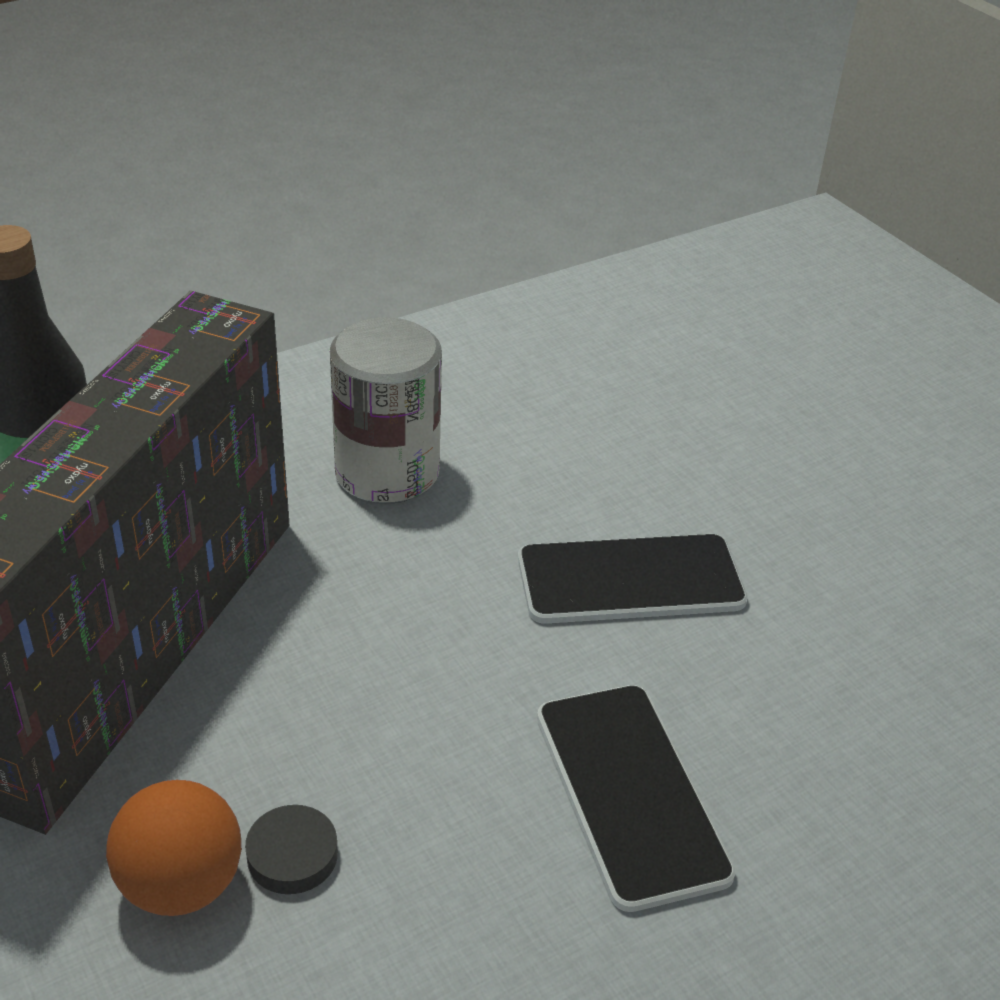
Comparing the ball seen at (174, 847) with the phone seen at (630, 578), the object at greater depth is the phone.
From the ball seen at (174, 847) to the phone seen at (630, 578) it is 14.0 inches.
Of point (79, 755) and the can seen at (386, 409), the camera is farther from the can seen at (386, 409).
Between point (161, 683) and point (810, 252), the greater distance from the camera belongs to point (810, 252).
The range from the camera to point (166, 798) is 26.8 inches.
